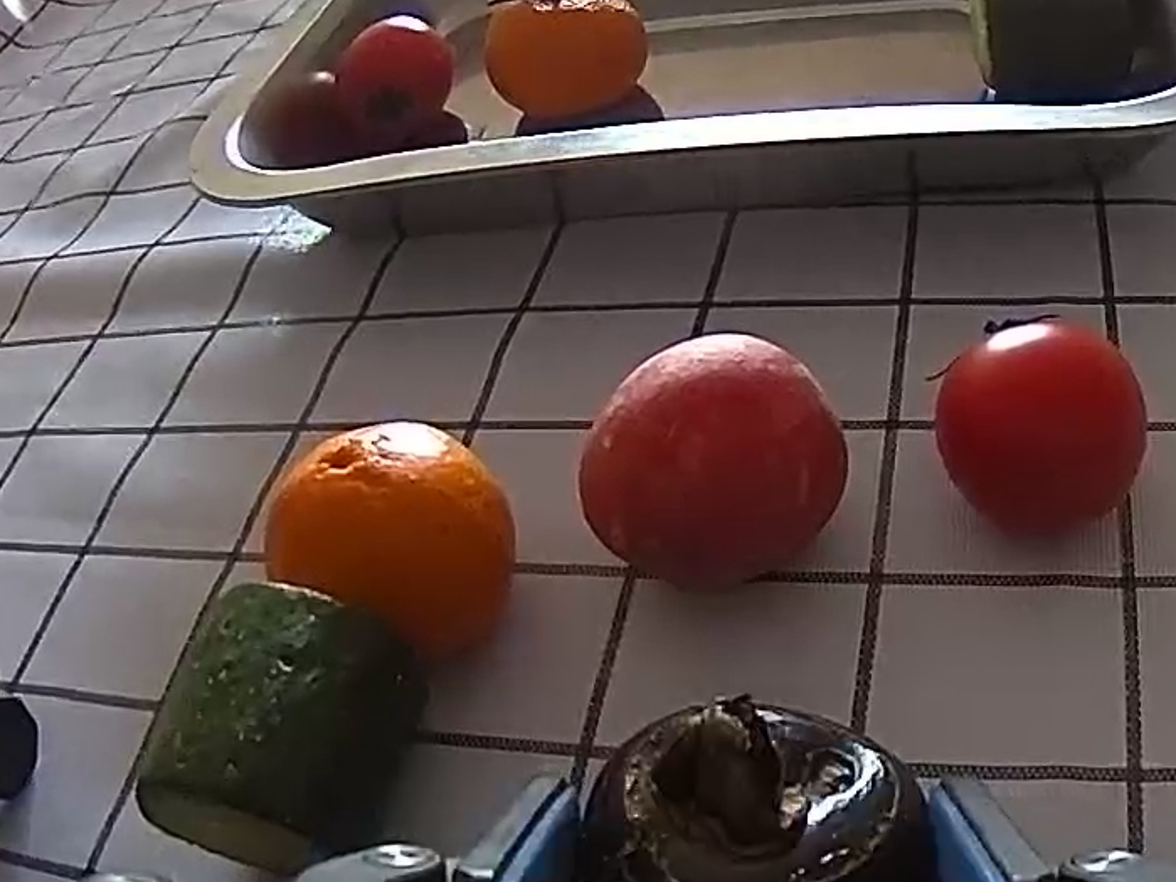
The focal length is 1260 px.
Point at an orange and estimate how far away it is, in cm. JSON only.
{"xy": [392, 532], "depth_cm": 18.1}
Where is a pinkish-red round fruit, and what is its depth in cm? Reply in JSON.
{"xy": [712, 460], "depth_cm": 18.3}
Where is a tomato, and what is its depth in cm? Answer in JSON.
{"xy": [1040, 426], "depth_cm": 18.7}
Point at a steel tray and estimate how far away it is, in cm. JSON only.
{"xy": [734, 162], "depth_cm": 25.9}
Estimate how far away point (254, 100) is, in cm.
29.2
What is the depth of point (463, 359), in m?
0.255
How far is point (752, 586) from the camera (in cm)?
20.3
